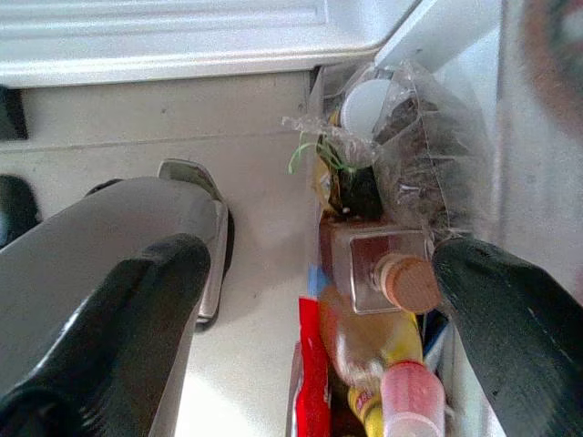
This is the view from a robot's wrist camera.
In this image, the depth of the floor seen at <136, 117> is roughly 54.3 centimetres.
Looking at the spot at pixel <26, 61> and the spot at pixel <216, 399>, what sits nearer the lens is the spot at pixel <26, 61>.
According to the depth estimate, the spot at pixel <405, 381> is 23.7 centimetres from the camera.
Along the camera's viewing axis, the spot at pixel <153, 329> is 7.1 centimetres out.
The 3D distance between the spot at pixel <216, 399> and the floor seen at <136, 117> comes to 46.1 centimetres.
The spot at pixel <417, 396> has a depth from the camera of 22.9 centimetres.
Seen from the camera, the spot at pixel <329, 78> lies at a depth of 50.3 centimetres.
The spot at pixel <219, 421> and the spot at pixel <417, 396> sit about 48.0 centimetres from each other.
